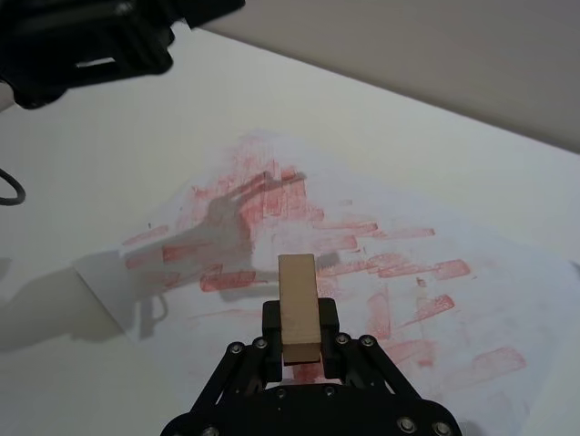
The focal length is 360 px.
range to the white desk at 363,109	31.8 centimeters
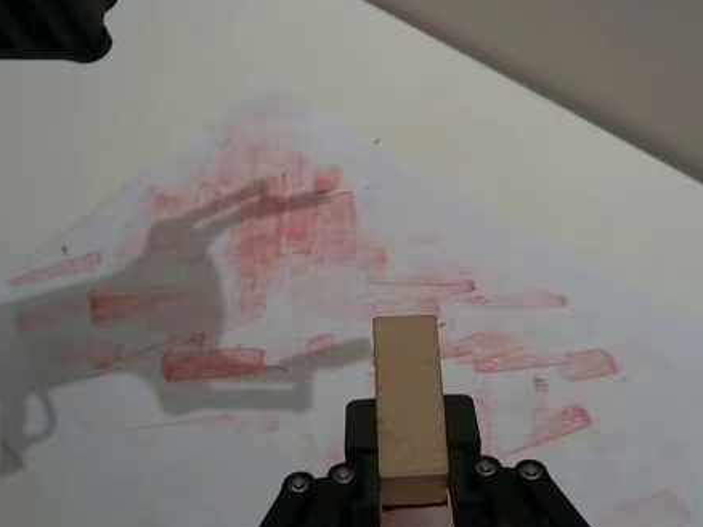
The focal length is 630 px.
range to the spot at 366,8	37.0 centimeters
